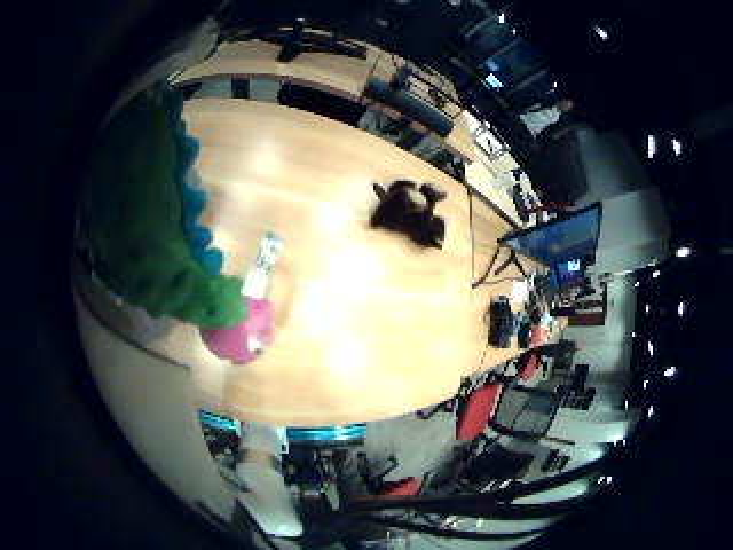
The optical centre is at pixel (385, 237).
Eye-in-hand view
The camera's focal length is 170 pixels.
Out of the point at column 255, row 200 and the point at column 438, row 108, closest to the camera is the point at column 255, row 200.
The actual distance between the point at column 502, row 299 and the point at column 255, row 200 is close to 87.7 cm.
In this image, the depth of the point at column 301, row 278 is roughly 30.6 cm.
